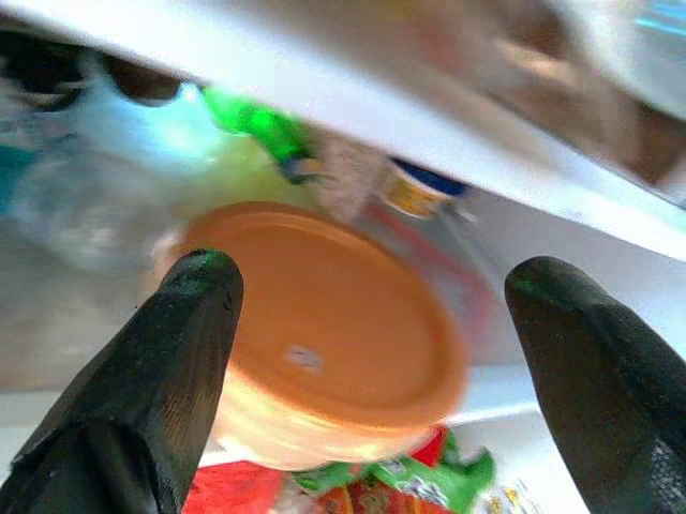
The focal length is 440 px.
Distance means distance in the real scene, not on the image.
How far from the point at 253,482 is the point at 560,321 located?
0.896 feet

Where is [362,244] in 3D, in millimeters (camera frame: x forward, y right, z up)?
(281, 10, 7)

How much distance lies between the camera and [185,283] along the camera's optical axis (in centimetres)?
8.1

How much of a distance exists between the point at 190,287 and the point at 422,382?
0.16m

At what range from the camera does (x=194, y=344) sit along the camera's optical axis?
0.224 feet

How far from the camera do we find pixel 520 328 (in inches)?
3.87

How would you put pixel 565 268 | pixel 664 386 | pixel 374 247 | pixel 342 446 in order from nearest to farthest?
pixel 664 386, pixel 565 268, pixel 342 446, pixel 374 247

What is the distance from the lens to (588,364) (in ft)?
0.23

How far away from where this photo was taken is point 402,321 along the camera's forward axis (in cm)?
25.1

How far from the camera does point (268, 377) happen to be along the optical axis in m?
0.17

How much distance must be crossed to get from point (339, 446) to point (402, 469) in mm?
229

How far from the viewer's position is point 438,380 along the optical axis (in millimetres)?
224

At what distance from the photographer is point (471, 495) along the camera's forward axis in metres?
0.36

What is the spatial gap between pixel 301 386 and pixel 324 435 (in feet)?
0.07

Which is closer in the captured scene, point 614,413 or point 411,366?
point 614,413

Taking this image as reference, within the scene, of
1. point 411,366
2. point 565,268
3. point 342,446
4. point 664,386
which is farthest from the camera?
point 411,366

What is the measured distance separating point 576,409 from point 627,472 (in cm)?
1.3

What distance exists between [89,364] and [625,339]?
8.1 cm

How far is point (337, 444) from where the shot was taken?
0.17 m

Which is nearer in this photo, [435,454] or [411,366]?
[411,366]

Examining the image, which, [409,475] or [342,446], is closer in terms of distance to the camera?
[342,446]

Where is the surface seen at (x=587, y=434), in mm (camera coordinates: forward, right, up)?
(72, 40, -30)

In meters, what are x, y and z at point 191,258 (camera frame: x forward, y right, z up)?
(0.094, -0.034, -0.001)
